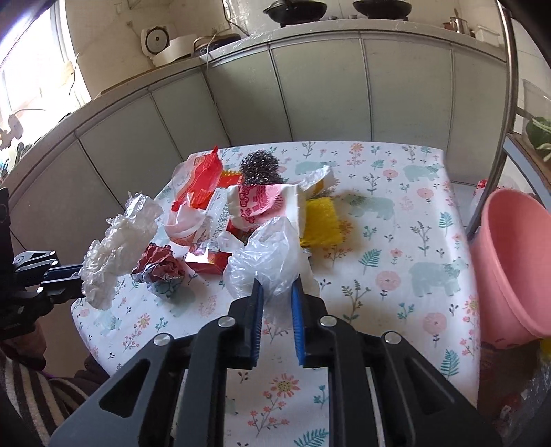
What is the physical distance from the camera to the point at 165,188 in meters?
0.388

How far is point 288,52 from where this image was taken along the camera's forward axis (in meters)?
0.673

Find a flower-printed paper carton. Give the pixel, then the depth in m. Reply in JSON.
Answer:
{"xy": [262, 202], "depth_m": 0.211}

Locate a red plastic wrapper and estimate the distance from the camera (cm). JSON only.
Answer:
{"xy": [202, 178], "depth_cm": 30.8}

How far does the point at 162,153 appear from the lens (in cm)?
74.6

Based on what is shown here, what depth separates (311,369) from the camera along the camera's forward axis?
132 mm

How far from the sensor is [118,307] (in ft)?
0.692

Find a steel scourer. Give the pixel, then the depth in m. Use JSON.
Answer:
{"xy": [259, 168], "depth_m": 0.243}

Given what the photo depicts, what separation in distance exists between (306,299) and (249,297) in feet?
0.089

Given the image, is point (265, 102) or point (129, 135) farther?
point (265, 102)

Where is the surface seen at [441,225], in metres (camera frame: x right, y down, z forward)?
(0.184, -0.001, 0.184)

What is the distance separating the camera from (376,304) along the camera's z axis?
6.16 inches

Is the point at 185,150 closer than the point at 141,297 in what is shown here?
No

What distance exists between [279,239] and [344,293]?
95mm

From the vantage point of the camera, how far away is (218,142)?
106.2 cm

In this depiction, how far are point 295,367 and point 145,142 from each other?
85.4 cm

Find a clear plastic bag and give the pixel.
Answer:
[268,254]

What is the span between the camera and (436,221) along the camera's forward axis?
190 mm

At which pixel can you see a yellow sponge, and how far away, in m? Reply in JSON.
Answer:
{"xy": [320, 224], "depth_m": 0.204}

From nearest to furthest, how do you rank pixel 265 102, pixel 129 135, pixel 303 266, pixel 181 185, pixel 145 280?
pixel 303 266 < pixel 145 280 < pixel 181 185 < pixel 129 135 < pixel 265 102

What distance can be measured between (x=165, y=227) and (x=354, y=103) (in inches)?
35.18

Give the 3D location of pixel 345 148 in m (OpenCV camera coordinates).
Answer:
(0.113, -0.128, 0.316)

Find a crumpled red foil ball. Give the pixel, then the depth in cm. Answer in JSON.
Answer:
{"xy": [158, 268], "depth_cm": 18.6}
